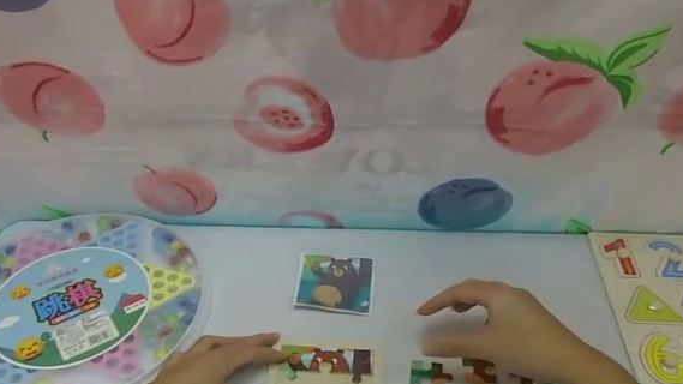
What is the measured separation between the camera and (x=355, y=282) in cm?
62.8

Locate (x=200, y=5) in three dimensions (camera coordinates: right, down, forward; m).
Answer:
(-0.111, -0.161, 0.463)

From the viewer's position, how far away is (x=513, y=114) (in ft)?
1.79

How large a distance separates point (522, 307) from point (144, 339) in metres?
0.36

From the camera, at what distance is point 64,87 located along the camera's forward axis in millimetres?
533

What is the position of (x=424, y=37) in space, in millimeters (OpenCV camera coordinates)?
(66, -138, 489)

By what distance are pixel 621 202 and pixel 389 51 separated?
0.34m

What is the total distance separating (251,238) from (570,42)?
400 millimetres

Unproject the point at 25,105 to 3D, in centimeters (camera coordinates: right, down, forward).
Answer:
(-30.6, -9.2, 55.1)

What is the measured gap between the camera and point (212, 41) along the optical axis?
1.605ft

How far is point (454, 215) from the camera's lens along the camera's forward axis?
667mm

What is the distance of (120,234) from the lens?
0.66 meters

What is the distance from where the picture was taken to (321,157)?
1.979ft

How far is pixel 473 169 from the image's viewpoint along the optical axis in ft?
1.98

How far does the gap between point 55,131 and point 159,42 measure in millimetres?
182

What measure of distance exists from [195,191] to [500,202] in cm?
34.1

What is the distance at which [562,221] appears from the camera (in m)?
0.68
